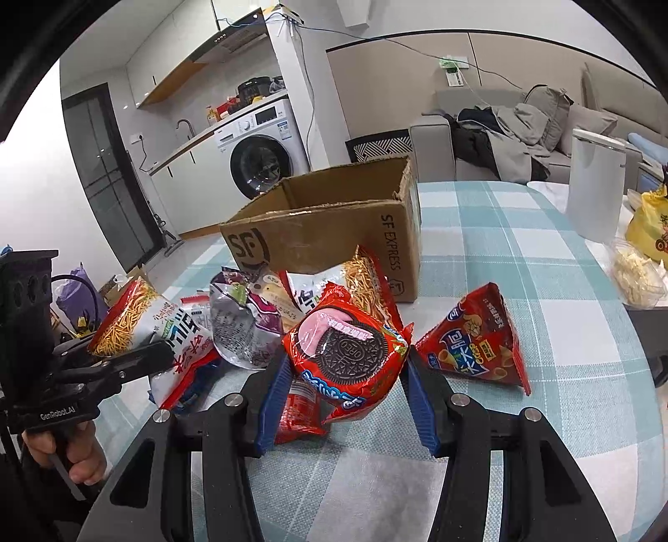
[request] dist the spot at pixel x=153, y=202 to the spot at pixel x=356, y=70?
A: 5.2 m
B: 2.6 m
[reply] B
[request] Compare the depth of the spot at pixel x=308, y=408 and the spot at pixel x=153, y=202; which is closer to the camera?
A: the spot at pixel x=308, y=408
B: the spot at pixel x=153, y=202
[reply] A
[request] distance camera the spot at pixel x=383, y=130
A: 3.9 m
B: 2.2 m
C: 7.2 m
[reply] B
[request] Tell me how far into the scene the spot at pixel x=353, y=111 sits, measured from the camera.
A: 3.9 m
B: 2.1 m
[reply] B
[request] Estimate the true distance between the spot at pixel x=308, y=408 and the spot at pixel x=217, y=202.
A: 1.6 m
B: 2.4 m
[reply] B
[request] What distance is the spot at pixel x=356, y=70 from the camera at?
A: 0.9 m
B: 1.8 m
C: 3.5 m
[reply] B
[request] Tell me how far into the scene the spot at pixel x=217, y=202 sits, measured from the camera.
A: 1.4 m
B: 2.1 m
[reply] B
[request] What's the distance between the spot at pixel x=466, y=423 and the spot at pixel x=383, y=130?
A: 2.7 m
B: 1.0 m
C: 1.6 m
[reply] A
